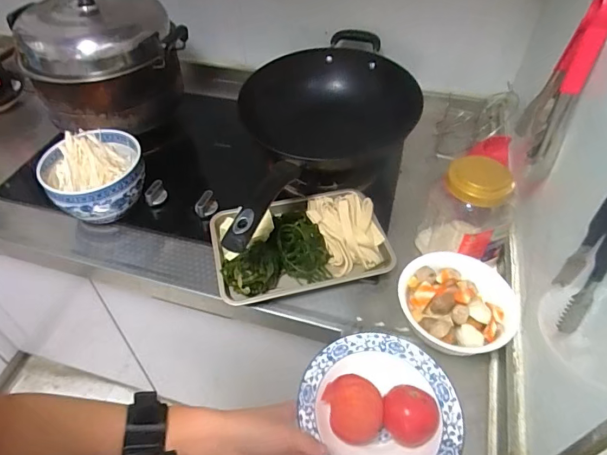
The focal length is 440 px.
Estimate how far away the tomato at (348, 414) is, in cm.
49.7
